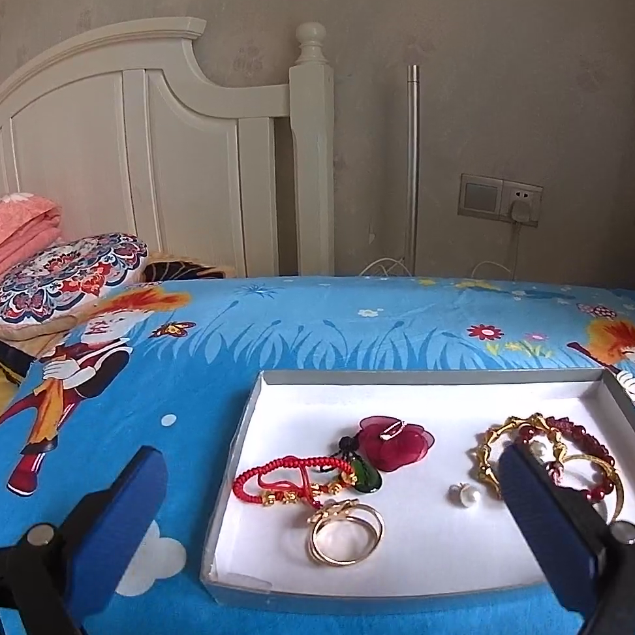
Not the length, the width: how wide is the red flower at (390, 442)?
45 mm
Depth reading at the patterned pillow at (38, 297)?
556 mm
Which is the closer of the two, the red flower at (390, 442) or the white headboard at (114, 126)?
the red flower
